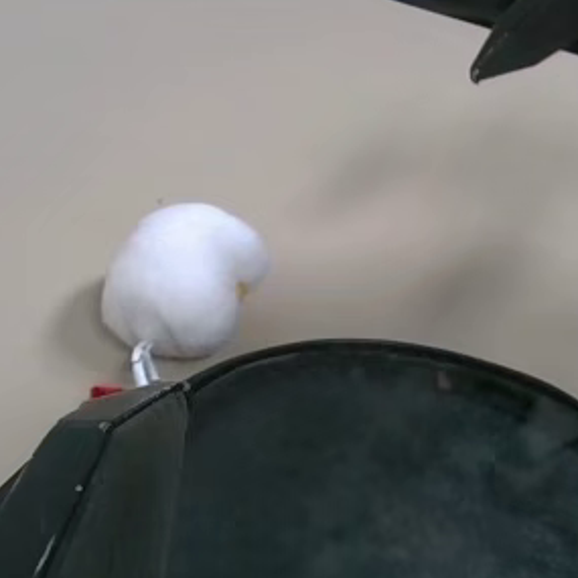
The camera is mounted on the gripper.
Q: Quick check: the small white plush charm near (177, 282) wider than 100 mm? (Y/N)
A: N
